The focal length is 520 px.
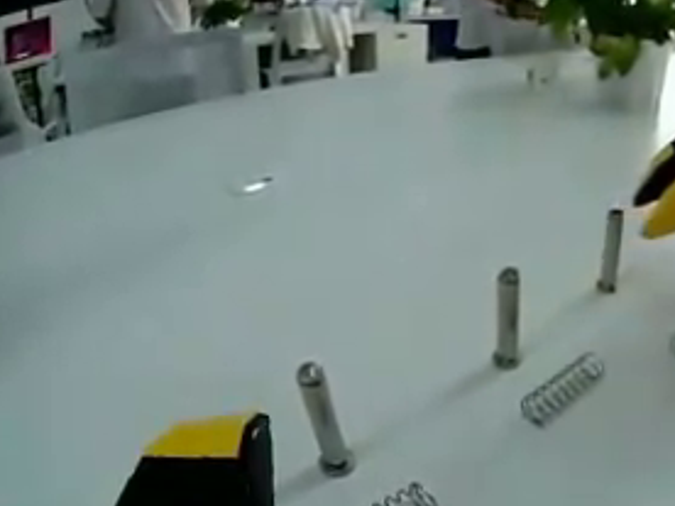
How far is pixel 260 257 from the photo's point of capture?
0.43m

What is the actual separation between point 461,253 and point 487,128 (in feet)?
1.27

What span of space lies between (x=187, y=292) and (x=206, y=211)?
0.524ft

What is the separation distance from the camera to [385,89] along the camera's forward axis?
1.06 metres

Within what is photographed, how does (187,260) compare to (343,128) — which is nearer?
(187,260)

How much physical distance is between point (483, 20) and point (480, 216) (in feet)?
4.00

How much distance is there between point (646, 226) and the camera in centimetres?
27.1

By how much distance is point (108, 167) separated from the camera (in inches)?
28.24

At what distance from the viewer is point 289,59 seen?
100.48 inches

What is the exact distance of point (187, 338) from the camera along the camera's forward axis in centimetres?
33.3

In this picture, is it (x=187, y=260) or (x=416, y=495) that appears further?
(x=187, y=260)

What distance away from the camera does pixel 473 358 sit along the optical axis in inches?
11.17

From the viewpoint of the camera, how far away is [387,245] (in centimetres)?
42.2

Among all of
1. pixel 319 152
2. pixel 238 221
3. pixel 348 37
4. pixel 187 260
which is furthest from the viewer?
pixel 348 37

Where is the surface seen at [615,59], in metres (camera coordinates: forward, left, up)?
(0.680, -0.422, 0.306)

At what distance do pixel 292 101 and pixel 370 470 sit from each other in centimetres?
88.7

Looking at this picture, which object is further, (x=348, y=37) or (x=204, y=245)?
(x=348, y=37)

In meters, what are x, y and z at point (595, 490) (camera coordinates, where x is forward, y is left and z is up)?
(0.188, -0.102, -0.108)

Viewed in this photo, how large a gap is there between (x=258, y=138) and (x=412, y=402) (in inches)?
23.08

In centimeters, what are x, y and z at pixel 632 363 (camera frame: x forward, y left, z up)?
(25.2, -16.1, -6.7)

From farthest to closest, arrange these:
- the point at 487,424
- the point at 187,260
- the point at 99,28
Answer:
the point at 99,28
the point at 187,260
the point at 487,424

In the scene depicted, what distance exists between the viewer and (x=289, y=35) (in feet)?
8.17

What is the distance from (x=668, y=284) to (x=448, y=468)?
8.61 inches
